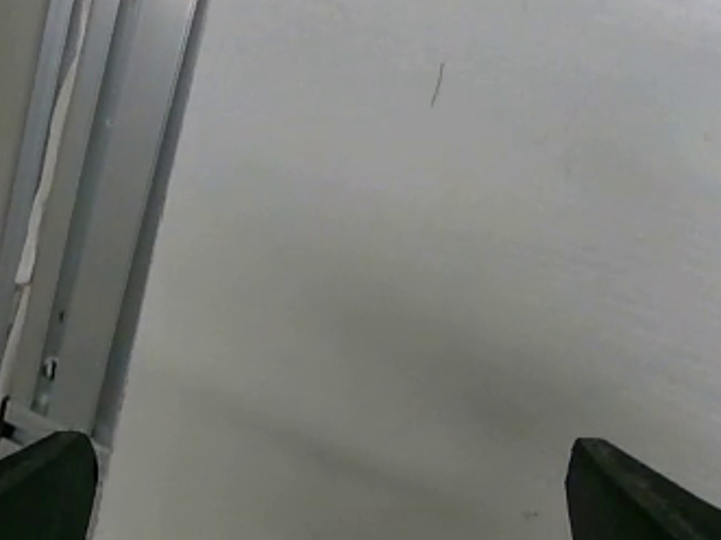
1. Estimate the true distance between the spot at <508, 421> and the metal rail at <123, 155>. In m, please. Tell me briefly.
The distance of the spot at <508, 421> from the metal rail at <123, 155> is about 0.168m.
